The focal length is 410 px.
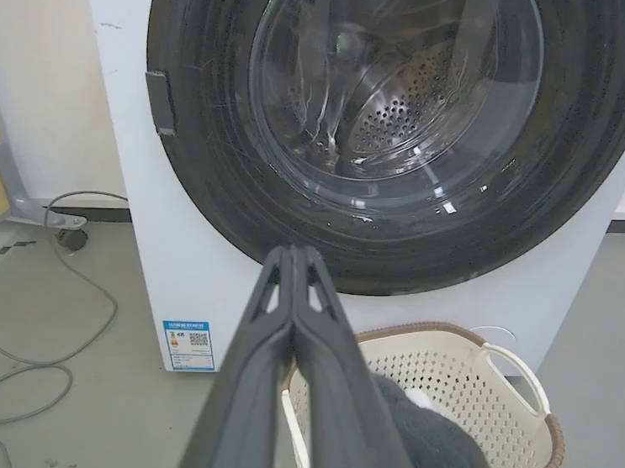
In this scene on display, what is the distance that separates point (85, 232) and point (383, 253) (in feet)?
2.806

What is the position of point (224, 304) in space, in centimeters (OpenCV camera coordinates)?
(-12.7, 10.2, 58.9)

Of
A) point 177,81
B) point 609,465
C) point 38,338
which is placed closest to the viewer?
point 177,81

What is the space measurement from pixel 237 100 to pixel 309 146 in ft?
0.363

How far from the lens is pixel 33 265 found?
0.964m

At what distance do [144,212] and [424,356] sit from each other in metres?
0.443

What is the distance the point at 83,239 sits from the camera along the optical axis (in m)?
1.031

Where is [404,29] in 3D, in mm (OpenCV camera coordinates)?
(98, -218, 439)

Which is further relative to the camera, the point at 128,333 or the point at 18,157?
the point at 18,157

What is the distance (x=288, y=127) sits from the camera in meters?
0.494

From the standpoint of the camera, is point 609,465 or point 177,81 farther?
point 609,465

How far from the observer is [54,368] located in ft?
2.317

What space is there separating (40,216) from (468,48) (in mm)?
1062

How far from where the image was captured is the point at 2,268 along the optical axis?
37.41 inches

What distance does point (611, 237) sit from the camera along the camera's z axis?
112.5cm

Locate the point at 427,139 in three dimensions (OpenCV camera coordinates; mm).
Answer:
(140, -115, 504)

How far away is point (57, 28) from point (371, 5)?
0.800 meters

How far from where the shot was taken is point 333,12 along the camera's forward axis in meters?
0.428

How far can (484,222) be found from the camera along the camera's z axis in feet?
1.607

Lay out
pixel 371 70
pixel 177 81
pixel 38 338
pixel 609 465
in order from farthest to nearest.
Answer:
pixel 38 338 > pixel 609 465 > pixel 371 70 > pixel 177 81

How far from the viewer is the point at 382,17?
0.432m

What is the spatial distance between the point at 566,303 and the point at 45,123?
1.160m
